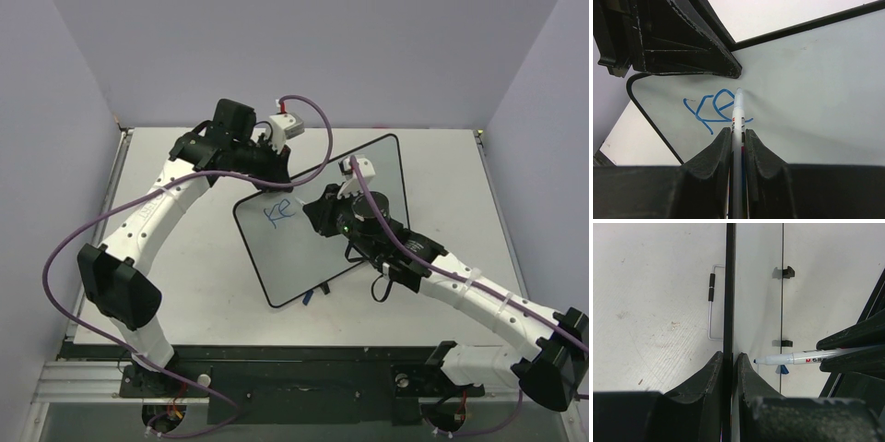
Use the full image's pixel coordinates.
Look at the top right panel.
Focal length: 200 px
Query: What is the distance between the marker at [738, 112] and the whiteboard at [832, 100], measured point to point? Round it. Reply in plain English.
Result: It comes to 3 in.
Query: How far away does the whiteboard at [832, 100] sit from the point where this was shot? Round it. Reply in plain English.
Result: Roughly 7 in.
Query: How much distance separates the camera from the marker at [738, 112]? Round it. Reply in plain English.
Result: About 6 in.
